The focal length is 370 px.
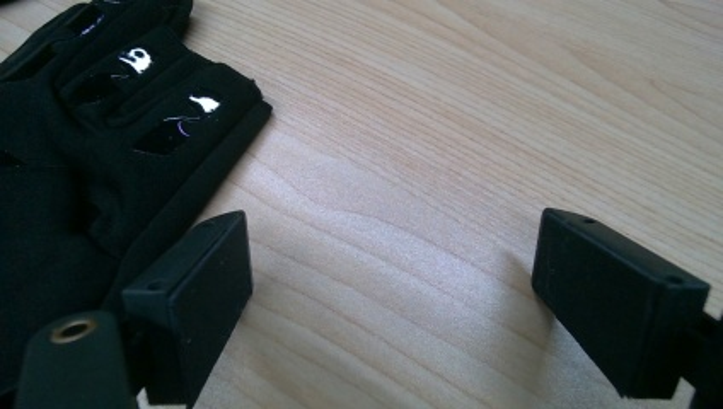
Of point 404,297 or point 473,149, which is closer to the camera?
point 404,297

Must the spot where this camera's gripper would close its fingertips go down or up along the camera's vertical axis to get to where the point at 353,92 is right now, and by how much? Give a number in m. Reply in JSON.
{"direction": "up", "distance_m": 0.048}

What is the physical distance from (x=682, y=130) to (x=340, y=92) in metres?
0.12

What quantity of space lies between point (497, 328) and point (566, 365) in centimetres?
1.9

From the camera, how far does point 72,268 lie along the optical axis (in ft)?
0.28

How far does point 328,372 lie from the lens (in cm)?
9.2

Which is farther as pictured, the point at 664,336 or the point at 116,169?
the point at 116,169

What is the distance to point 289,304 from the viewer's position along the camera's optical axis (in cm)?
10.0

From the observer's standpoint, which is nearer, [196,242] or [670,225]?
[196,242]

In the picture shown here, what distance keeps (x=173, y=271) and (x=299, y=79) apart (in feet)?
0.33

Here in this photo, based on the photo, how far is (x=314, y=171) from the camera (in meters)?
0.12

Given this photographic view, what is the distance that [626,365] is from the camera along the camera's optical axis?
0.210ft

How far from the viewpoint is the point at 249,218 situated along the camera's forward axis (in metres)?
0.11

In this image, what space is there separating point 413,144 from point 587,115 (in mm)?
66

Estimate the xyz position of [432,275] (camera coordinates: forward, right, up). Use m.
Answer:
(0.105, 0.020, -0.020)

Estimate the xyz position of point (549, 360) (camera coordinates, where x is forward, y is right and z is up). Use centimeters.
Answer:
(9.4, 4.8, -4.0)

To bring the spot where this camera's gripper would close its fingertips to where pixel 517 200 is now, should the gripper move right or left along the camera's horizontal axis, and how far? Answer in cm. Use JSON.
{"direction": "right", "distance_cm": 4.1}

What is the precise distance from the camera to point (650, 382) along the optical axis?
0.06m

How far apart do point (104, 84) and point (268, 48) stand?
60mm

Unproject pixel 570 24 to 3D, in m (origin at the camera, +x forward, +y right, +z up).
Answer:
(0.160, 0.091, 0.078)

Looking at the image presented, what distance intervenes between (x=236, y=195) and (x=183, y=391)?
67 mm

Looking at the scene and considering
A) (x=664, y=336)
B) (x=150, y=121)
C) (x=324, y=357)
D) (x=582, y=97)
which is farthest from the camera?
(x=582, y=97)

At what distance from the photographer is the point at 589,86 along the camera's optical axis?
14.2cm

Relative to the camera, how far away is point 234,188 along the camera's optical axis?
118 millimetres

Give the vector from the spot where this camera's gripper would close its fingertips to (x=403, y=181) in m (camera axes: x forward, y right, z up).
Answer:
(0.007, 0.005, 0.014)

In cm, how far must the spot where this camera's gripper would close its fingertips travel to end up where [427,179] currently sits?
2.1

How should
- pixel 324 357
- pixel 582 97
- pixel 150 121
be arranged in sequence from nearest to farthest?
pixel 324 357
pixel 150 121
pixel 582 97
